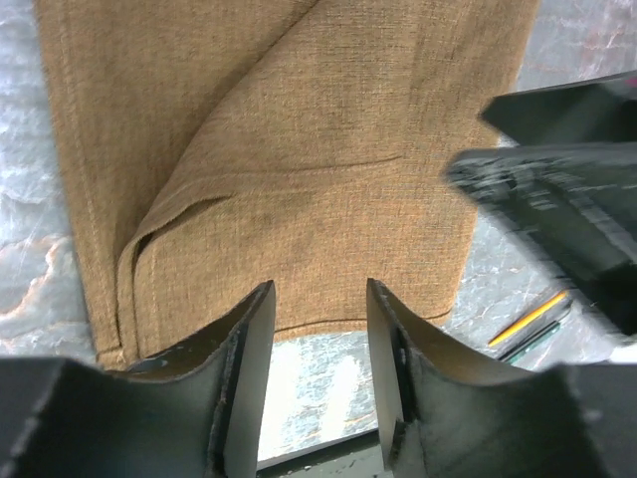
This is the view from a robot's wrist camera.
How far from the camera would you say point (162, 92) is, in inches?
About 6.4 inches from the camera.
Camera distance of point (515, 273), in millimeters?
383 millimeters from the camera.
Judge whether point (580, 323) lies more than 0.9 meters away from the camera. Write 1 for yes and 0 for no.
0
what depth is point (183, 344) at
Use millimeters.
Point (183, 344) sits about 87 millimeters away.
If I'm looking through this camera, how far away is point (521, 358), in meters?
0.470 meters.
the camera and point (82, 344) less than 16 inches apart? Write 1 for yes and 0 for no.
1
